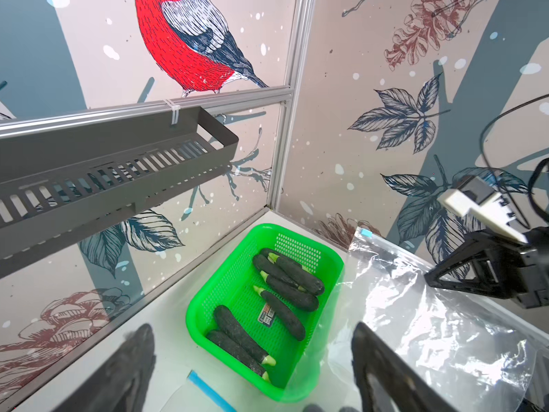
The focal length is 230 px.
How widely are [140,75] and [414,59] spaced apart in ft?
1.91

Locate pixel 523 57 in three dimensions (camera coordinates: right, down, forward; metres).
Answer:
(0.446, -0.252, 0.460)

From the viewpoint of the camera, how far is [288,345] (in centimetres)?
52.3

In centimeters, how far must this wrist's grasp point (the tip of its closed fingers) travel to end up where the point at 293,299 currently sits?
52.2

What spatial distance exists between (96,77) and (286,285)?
0.56 meters

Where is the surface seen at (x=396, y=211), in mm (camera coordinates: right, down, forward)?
(351, 15, 717)

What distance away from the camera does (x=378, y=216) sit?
0.76 m

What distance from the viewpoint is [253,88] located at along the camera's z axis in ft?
1.96

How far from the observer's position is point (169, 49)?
1.341 feet

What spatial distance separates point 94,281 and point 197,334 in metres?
0.25

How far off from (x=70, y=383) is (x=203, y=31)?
684 mm

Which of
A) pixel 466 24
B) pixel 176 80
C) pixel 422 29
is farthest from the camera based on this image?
pixel 422 29

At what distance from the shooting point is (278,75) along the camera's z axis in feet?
2.31

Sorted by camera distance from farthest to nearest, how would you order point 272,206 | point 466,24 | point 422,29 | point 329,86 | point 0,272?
point 272,206 → point 329,86 → point 422,29 → point 466,24 → point 0,272

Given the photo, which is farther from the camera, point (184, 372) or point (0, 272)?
point (184, 372)

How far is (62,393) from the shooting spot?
38.3 centimetres

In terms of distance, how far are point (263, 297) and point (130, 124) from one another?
46.1 cm

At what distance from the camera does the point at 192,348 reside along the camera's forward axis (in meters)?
0.48

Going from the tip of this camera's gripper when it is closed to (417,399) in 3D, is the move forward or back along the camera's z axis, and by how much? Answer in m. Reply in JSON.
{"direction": "back", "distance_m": 0.029}

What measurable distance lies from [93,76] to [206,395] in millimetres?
548

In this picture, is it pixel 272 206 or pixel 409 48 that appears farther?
pixel 272 206

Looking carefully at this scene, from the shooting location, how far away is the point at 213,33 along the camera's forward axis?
0.47 m

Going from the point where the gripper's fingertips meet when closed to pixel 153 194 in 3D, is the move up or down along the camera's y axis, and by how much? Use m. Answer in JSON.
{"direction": "up", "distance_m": 0.063}

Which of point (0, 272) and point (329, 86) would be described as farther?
point (329, 86)

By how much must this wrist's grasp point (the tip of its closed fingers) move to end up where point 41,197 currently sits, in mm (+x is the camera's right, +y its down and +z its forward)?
(-281, -58, 163)

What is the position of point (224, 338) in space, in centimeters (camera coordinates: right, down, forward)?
(-10.4, 25.3, 47.0)

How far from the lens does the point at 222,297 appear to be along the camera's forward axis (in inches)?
21.60
